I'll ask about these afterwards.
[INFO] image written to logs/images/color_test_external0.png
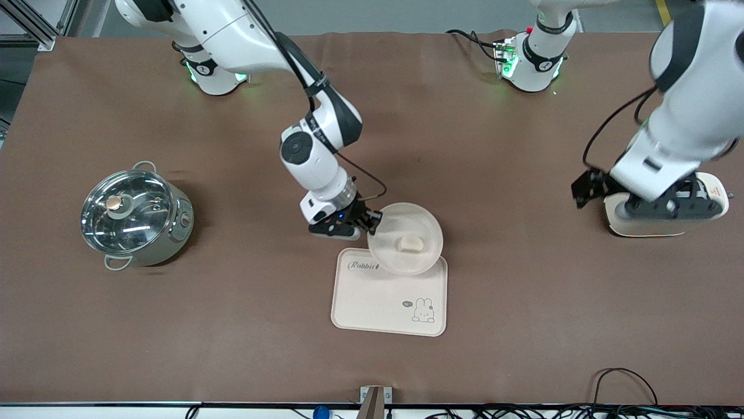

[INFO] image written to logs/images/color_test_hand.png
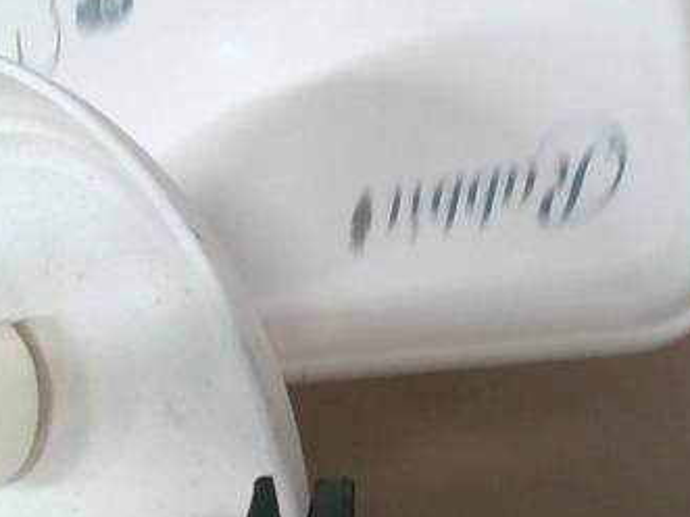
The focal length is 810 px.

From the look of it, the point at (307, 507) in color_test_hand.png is 14.8 cm from the camera.
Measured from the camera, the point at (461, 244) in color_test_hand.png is 24.2 cm away.
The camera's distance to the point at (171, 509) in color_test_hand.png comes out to 18.6 cm.
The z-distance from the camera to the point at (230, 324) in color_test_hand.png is 14.5 cm.
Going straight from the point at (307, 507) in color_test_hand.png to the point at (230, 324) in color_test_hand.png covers 3.6 cm.
